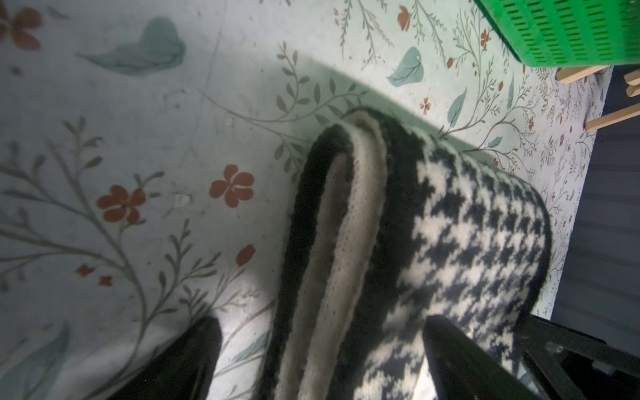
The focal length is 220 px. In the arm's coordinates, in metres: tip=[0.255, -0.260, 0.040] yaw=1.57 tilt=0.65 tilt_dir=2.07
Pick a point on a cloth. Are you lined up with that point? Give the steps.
Cloth: pixel (421, 234)
Spot straight below the gripper: (292, 295)
Error right in the picture ≈ 0.030 m
Error up in the picture ≈ 0.039 m
Picture right, in the arm's axes = (cos(yaw), sin(yaw)) = (cos(1.57), sin(1.57)) = (0.001, 1.000)
Picture up, in the arm's axes = (-sin(yaw), cos(yaw)) = (-1.000, 0.001)
Move = error right · picture right + error up · picture up = 0.030 · (0.001, 1.000) + 0.039 · (-1.000, 0.001) = (-0.039, 0.030) m
Goal = tip + move = (0.255, -0.260) + (-0.039, 0.030) = (0.216, -0.230) m
Distance to move = √((-0.039)² + 0.030²) = 0.049 m
Lined up (within 0.02 m)? 0.049 ≥ 0.02, so no
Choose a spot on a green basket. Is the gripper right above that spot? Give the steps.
Green basket: pixel (552, 32)
Spot straight below the gripper: (292, 295)
Error right in the picture ≈ 0.184 m
Error up in the picture ≈ 0.144 m
Picture right, in the arm's axes = (cos(yaw), sin(yaw)) = (cos(1.57), sin(1.57)) = (0.001, 1.000)
Picture up, in the arm's axes = (-sin(yaw), cos(yaw)) = (-1.000, 0.001)
Move = error right · picture right + error up · picture up = 0.184 · (0.001, 1.000) + 0.144 · (-1.000, 0.001) = (-0.144, 0.184) m
Goal = tip + move = (0.255, -0.260) + (-0.144, 0.184) = (0.111, -0.076) m
Distance to move = √((-0.144)² + 0.184²) = 0.234 m
Lined up (within 0.02 m)? 0.234 ≥ 0.02, so no
